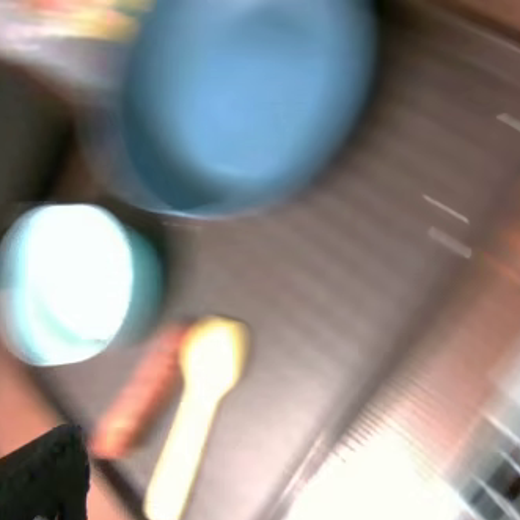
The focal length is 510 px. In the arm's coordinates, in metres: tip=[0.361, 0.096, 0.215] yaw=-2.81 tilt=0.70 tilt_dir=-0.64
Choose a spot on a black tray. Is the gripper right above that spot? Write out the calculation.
Black tray: at (327, 269)
Spot straight below the gripper: (469, 386)
Error right in the image ≈ -0.089 m
Error up in the image ≈ 0.074 m
Image right, in the arm's axes = (cos(yaw), sin(yaw)) = (cos(-2.81), sin(-2.81)) = (-0.946, -0.326)
Image up, in the arm's axes = (-sin(yaw), cos(yaw)) = (0.326, -0.946)
Move = error right × image right + error up × image up = -0.089 × (-0.946, -0.326) + 0.074 × (0.326, -0.946) = (0.108, -0.041) m
Target = tip + move = (0.361, 0.096) + (0.108, -0.041) = (0.469, 0.055) m
Length of the move = √(0.108² + (-0.041)²) = 0.116 m
Lined up (within 0.02 m)? 0.116 ≥ 0.02, so no
